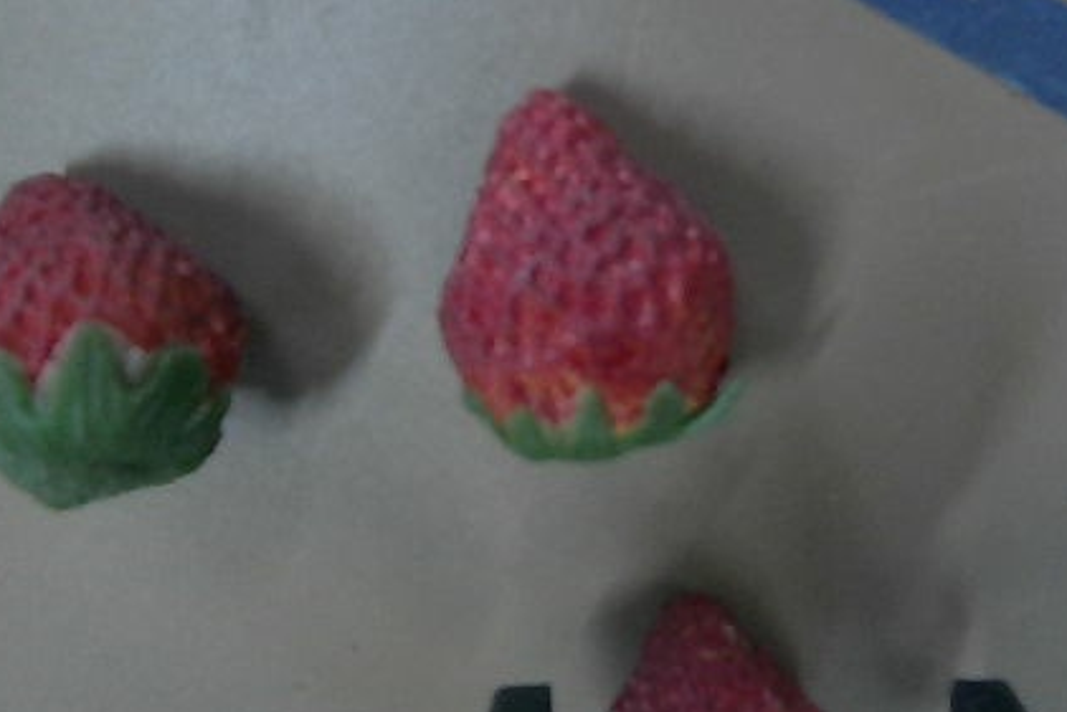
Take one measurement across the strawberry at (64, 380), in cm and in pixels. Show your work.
Actual span: about 3.0 cm
Endpoints: (0, 468), (171, 239)
Span in pixels = sqrt((171 - 0)^2 + (468 - 239)^2) = 286 px
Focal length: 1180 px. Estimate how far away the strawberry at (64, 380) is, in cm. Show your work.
Distance = focal length * actual span / span in pixels = 1180 * 3.0 / 286 = 12.4 cm
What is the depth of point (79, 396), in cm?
12.1
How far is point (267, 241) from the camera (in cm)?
14.4
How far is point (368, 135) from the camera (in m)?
0.137
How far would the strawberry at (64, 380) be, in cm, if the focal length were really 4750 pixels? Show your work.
Distance = focal length * actual span / span in pixels = 4750 * 3.0 / 286 = 49.8 cm
